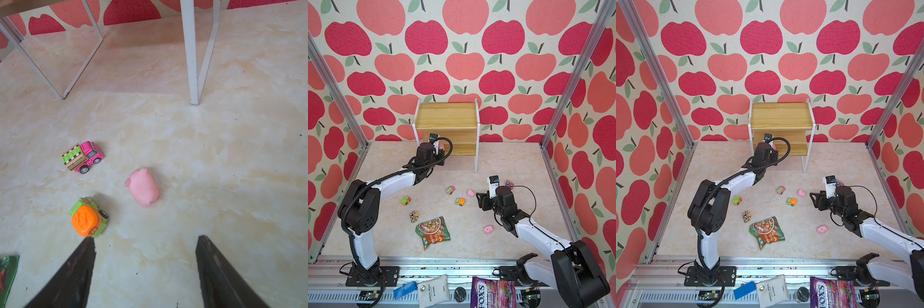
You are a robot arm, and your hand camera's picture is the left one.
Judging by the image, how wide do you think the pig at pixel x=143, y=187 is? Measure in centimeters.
I'd put it at 4.1 cm.

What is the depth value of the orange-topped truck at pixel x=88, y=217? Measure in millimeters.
I'd estimate 187 mm.

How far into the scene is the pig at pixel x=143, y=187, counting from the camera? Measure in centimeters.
I'd estimate 19.8 cm.

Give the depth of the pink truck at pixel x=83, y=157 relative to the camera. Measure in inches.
The camera is 9.5 in from the pink truck at pixel x=83, y=157.

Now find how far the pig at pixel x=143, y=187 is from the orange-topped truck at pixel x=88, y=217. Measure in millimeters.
It comes to 67 mm.

